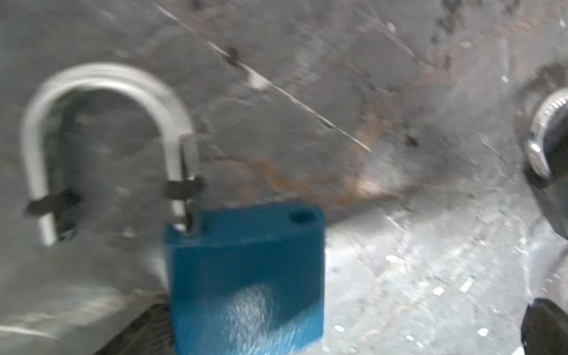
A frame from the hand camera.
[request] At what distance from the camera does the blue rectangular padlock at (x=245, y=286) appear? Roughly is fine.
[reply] 4 inches
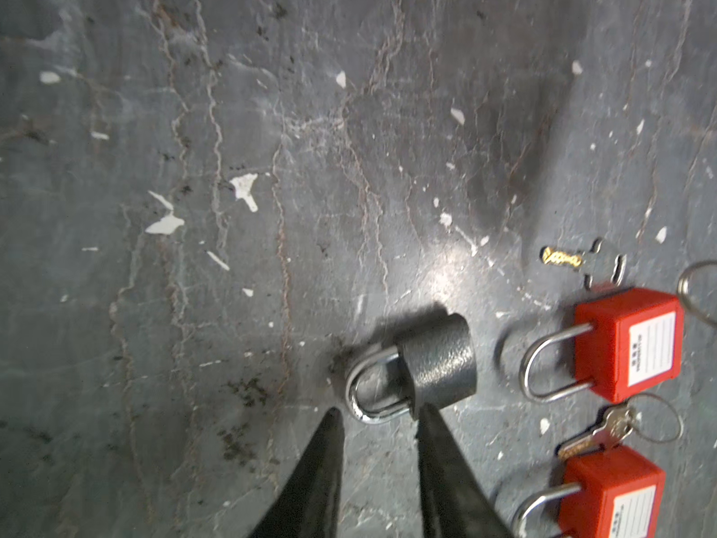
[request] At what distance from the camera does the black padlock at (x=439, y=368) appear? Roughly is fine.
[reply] 4 inches
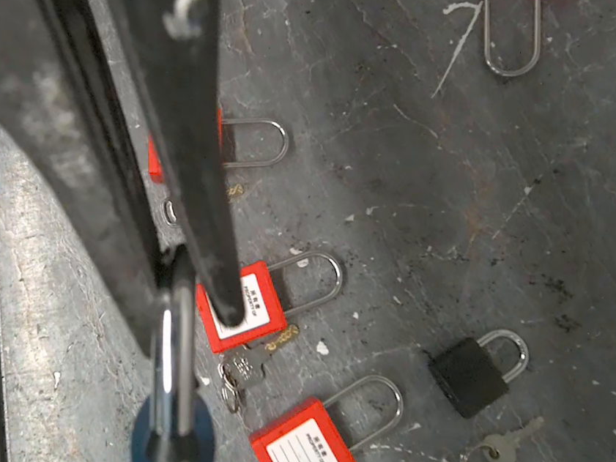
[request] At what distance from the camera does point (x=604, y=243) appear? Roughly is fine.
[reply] 14 inches
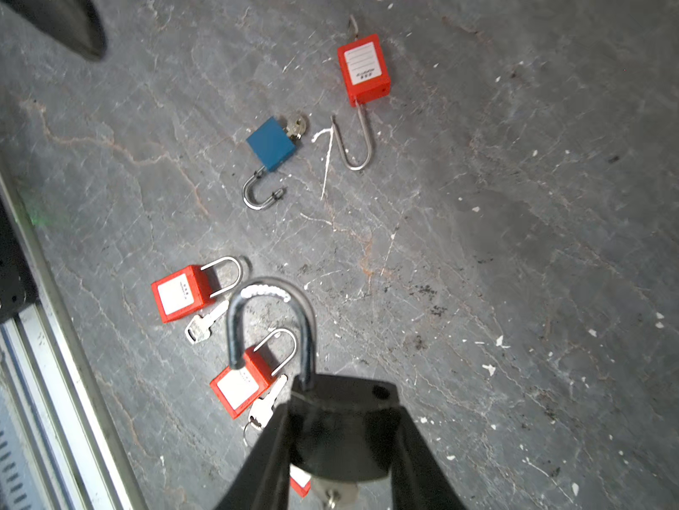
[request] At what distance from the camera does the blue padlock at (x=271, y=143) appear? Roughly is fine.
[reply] 11 inches
